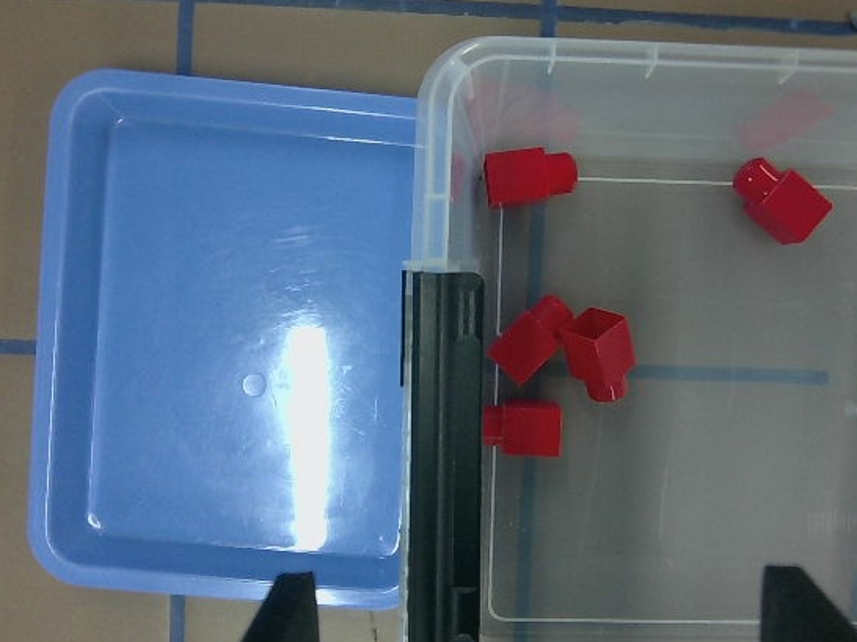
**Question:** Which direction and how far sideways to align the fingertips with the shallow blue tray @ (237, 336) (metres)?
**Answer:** Lining my fingers up with the shallow blue tray @ (237, 336) takes a sideways move of 0.178 metres left.

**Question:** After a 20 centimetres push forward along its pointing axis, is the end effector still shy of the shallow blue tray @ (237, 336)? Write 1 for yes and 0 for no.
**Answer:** 1

